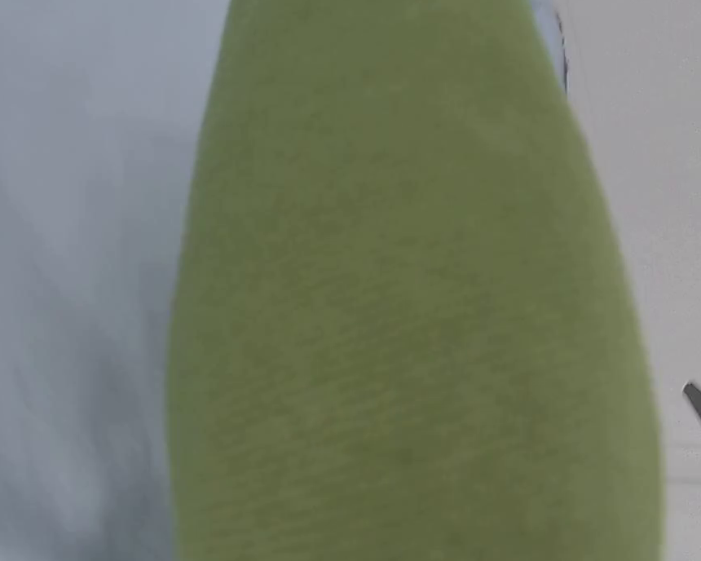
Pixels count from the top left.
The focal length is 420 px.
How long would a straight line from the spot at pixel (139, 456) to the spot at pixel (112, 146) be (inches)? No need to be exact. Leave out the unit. 6
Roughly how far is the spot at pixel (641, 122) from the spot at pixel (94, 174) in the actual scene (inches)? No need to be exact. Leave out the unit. 41
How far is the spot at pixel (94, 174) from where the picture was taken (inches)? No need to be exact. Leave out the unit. 6
